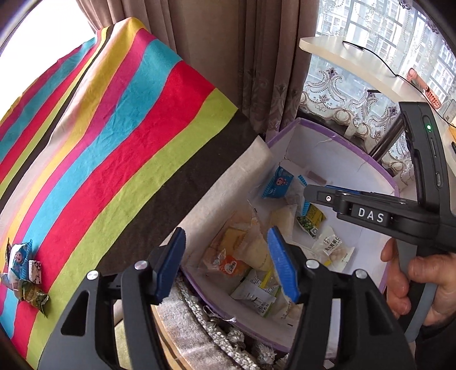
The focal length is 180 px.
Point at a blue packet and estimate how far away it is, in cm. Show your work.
Position in the image: (278, 186)
Opposite edges: (269, 181), (287, 190)
Size in the image = sqrt((287 - 269)**2 + (190 - 181)**2) = 20 px
Physical size ~ 3.6 cm
Depth = focal length * physical size / size in the image = 180 * 3.6 / 20 = 32.4 cm
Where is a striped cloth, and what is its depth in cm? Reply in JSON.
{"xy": [117, 140], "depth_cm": 21.8}
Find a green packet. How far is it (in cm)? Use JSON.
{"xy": [309, 222], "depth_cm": 27.6}
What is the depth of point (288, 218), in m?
0.268
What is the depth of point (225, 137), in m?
0.214
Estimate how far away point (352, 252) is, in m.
0.253
